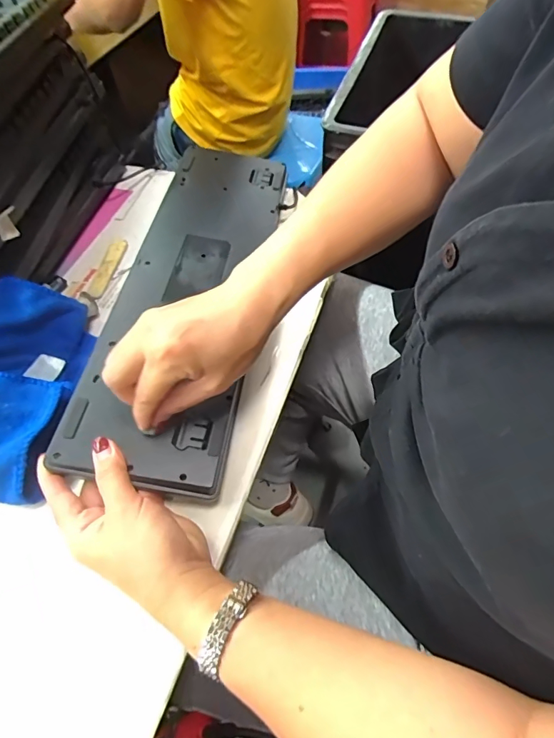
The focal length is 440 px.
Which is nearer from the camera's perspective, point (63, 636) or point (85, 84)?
point (63, 636)

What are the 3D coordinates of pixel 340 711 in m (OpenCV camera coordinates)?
(0.032, 0.170, 0.216)

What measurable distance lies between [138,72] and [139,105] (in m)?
0.128

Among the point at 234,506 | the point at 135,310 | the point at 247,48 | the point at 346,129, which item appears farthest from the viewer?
the point at 247,48

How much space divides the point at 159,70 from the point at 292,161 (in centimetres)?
46.8

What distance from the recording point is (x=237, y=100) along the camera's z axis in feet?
2.891

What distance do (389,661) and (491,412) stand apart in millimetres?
157

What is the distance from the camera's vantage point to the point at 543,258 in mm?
155

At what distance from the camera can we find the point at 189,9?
72.9cm

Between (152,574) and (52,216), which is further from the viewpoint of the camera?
(52,216)

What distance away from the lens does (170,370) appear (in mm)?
289

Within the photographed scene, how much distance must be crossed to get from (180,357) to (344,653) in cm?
19.9

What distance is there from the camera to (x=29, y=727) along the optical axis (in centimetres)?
28.6

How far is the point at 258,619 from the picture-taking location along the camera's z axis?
0.263 m

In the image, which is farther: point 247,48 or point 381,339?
point 247,48

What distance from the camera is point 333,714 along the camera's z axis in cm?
21.7

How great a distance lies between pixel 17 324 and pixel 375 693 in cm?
40.3

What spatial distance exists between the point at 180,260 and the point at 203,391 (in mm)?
192

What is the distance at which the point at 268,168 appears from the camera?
0.553 m

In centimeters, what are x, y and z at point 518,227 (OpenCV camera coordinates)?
(9.0, -5.3, 16.2)

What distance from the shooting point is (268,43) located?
2.883 ft

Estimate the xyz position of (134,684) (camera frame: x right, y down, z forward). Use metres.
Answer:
(-0.096, 0.212, 0.293)

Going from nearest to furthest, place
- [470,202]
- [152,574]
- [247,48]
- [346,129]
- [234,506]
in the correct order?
1. [470,202]
2. [152,574]
3. [234,506]
4. [346,129]
5. [247,48]
